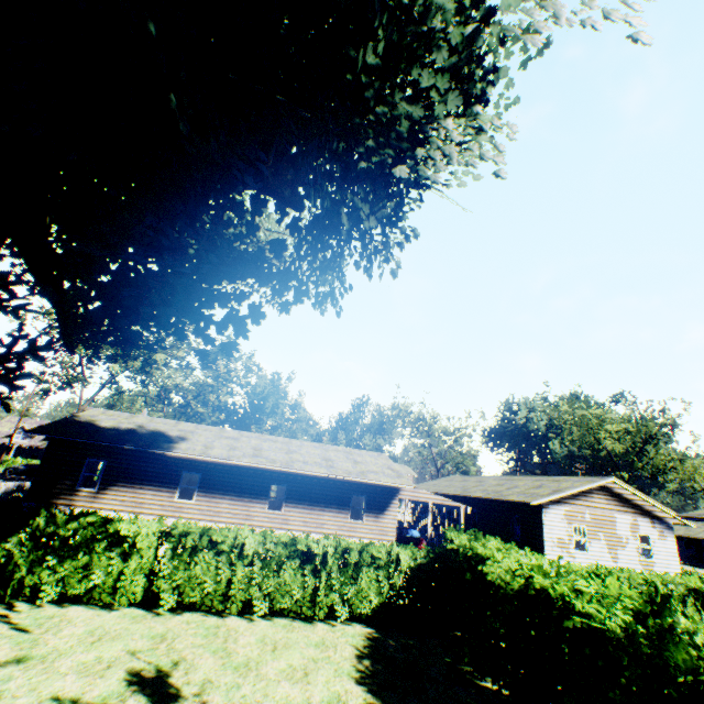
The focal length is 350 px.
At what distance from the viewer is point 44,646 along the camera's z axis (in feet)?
24.5

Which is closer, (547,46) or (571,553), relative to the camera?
(547,46)

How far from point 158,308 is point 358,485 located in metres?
15.9

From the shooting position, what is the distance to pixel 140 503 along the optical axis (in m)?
19.2

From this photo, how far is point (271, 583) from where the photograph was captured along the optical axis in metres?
10.7

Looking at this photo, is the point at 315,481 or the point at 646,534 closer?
the point at 315,481

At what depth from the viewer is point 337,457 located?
80.9 ft

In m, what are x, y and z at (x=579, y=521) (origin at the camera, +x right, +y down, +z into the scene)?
(14.37, 10.75, 22.27)

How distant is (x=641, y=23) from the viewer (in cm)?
687

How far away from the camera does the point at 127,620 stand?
9.10 meters

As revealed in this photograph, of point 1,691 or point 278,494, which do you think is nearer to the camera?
point 1,691

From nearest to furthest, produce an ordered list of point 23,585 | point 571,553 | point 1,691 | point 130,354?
point 1,691, point 23,585, point 571,553, point 130,354

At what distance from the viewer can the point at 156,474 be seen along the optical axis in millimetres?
19797

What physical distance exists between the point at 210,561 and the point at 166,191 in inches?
400

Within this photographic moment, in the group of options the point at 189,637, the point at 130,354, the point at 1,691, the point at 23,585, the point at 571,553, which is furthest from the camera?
the point at 130,354

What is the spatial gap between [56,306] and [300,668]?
1219cm

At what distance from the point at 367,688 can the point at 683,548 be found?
252 feet

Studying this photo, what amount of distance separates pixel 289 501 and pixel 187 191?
61.5ft

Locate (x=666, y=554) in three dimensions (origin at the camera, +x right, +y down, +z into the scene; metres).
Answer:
(20.52, 13.26, 23.00)

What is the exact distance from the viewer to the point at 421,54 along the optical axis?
7.39 metres

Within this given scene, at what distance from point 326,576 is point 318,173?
446 inches

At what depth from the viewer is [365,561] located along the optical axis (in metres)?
11.5

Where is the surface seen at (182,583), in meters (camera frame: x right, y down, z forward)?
(-4.83, 6.58, 10.01)
